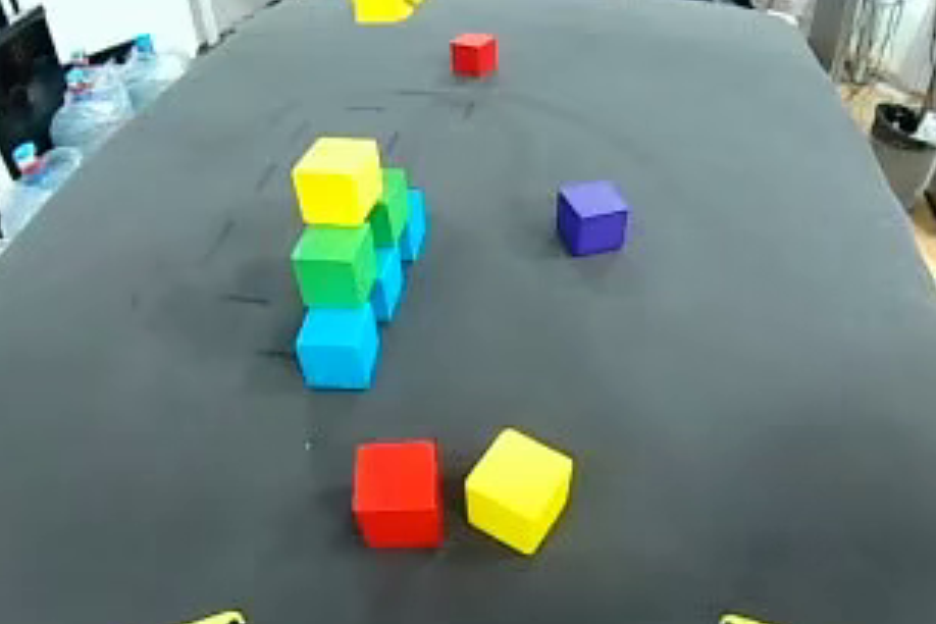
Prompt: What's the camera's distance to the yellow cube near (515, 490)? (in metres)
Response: 0.235 m

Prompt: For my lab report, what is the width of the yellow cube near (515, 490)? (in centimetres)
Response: 3.7 cm

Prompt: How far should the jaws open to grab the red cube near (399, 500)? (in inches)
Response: 1.2 in

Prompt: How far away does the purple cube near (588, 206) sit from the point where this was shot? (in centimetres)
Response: 34.4 cm

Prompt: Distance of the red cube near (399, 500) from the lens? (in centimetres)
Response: 23.5 cm

